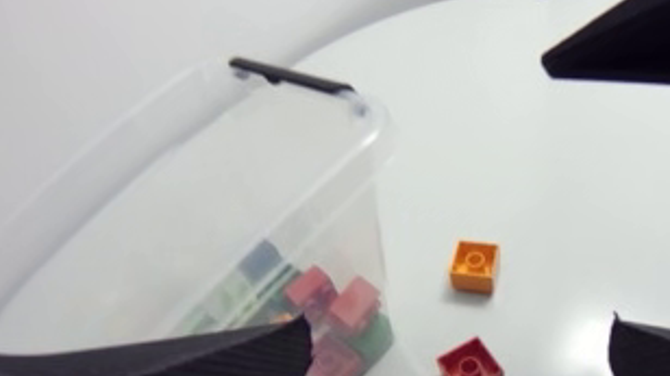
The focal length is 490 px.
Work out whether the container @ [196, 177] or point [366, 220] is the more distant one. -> The more distant is the container @ [196, 177].
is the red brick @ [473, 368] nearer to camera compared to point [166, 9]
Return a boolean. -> true
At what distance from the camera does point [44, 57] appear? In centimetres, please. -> That's 47.4 cm.
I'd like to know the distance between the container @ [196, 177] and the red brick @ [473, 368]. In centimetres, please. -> It comes to 23.5 cm.
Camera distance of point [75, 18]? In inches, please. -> I'd estimate 19.0 in.
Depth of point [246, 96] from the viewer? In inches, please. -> The camera is 12.3 in from point [246, 96].
